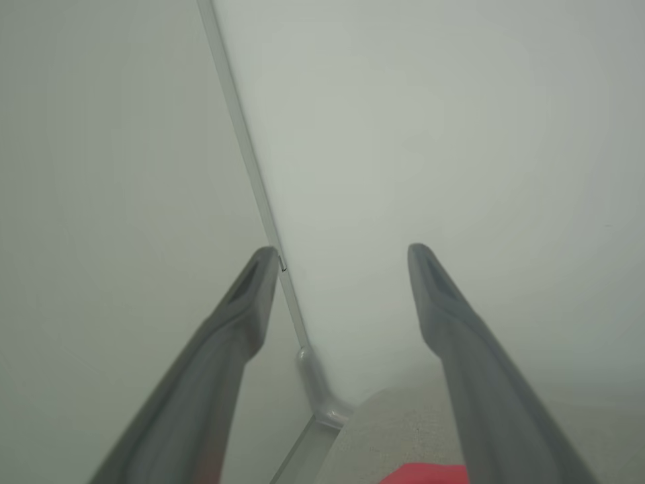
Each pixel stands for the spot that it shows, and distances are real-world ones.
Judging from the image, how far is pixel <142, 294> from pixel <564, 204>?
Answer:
23.1 in.
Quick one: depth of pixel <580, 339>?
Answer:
17.7 in.
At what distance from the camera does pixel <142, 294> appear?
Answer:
18.5 in.
